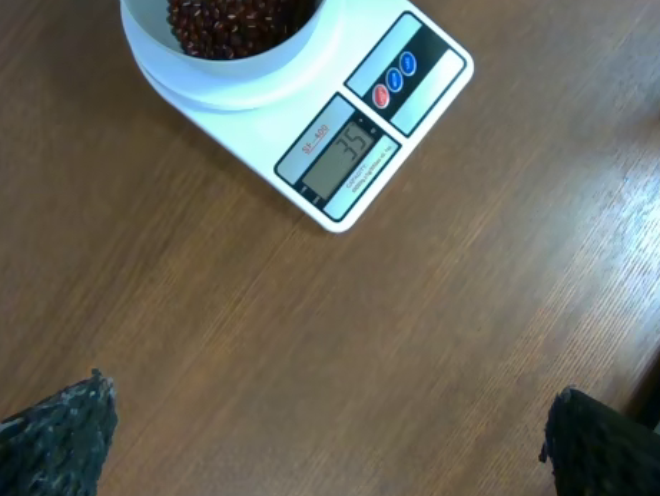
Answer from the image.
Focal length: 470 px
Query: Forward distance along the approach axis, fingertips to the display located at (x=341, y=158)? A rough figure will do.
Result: around 9 in
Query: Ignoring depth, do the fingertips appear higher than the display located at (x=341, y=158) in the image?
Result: no
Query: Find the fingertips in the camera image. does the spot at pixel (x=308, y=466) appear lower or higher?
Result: lower
